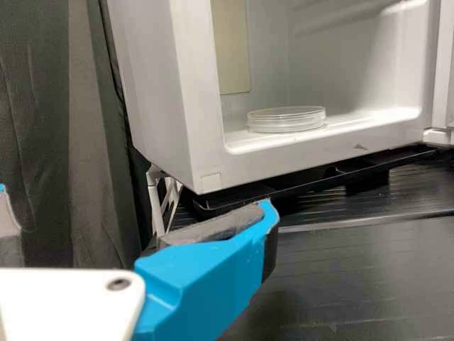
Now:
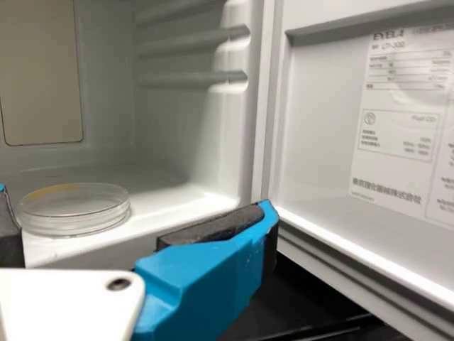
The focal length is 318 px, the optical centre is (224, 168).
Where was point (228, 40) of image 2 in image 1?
out of view
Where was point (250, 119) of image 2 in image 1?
[432, 28]
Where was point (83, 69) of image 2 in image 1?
[249, 28]
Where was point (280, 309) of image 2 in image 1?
out of view
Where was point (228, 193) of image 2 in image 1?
[407, 105]
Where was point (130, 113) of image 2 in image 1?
[285, 63]
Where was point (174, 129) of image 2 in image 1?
[336, 65]
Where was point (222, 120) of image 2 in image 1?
[398, 37]
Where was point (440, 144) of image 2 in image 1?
out of view
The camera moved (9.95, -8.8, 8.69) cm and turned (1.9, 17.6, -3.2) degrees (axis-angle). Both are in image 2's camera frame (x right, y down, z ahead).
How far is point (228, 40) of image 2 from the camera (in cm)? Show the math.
Same point in image 1: out of view, so can't triangulate
Depth ≈ 35.9 cm
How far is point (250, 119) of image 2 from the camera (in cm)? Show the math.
Same point in image 1: (432, 28)
Lens distortion: small
With the camera's turn undone = (432, 28) rotated by (-1.9, -17.6, 3.2) degrees = (317, 66)
Parallax in x = 317 - 250 = 67 px
Pixels from centre = 317 - 224 = 93 px
Depth = (focal length * move right - pixels from centre * move ahead) / parallax = (318 * 9.95 - 93 * 8.69) / 67 = (3164.1 - 808.17) / 67 = 2355.93 / 67 = 35.2 cm
